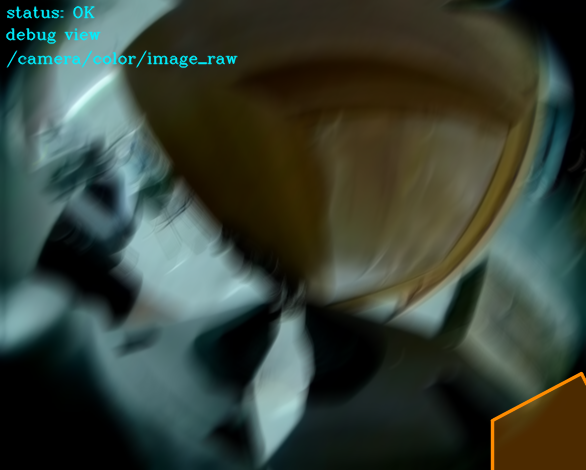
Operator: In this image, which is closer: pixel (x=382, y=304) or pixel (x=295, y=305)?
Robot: pixel (x=295, y=305)
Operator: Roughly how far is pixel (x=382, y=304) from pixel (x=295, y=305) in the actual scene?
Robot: 55.8 cm
